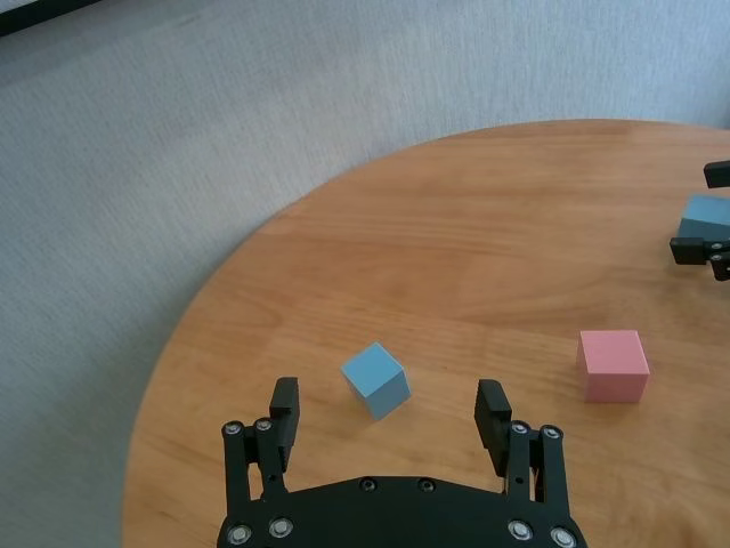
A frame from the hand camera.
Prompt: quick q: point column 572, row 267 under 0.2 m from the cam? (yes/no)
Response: no

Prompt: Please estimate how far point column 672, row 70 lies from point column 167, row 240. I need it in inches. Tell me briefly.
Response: A string stretched from point column 672, row 70 to point column 167, row 240 would measure 40.3 in.

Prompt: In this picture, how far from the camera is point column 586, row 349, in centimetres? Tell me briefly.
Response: Looking through the camera, point column 586, row 349 is about 25.5 cm away.

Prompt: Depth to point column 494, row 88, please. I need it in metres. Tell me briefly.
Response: In camera coordinates, point column 494, row 88 has a depth of 0.630 m.

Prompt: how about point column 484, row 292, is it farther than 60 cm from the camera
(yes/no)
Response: no

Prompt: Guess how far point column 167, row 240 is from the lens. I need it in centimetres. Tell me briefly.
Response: Point column 167, row 240 has a depth from the camera of 45.0 cm.

